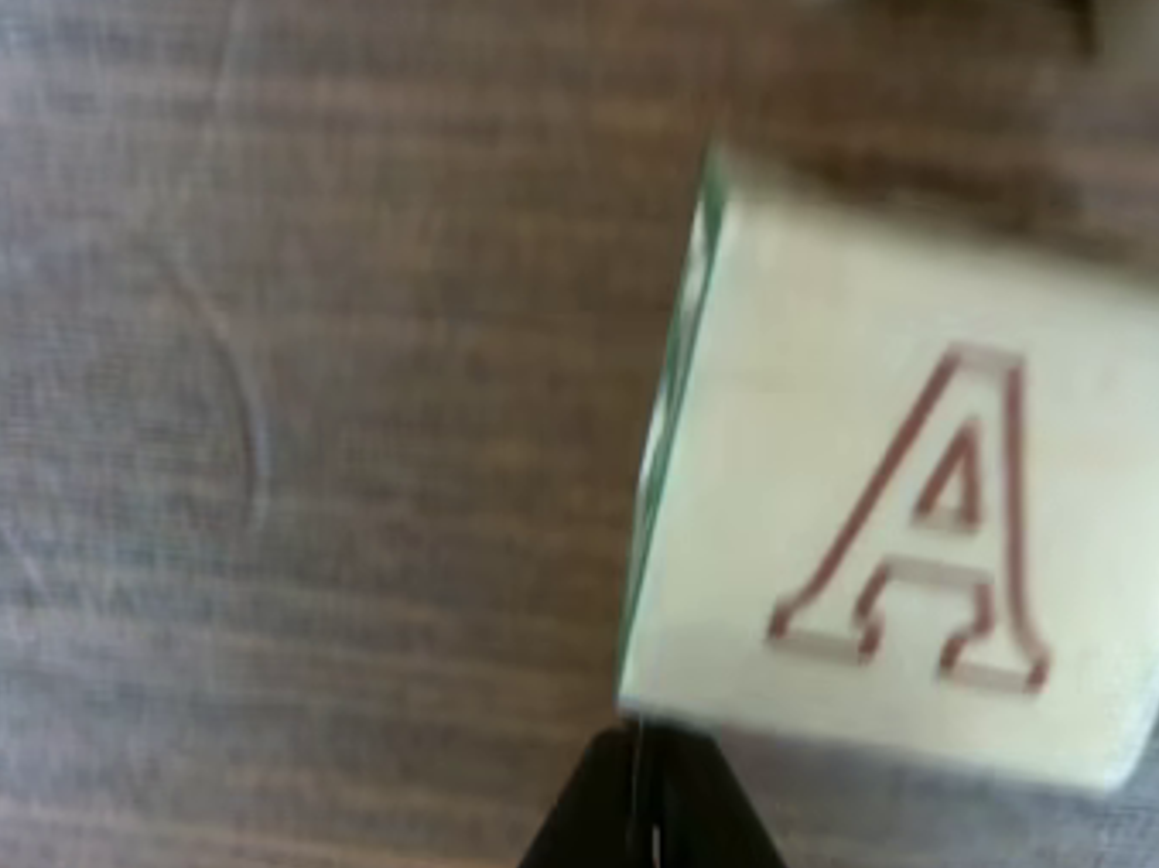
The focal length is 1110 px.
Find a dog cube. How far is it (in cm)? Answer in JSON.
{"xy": [965, 408], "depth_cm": 5.7}
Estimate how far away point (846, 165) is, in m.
0.08
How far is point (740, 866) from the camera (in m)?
0.07
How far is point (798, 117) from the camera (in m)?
0.08
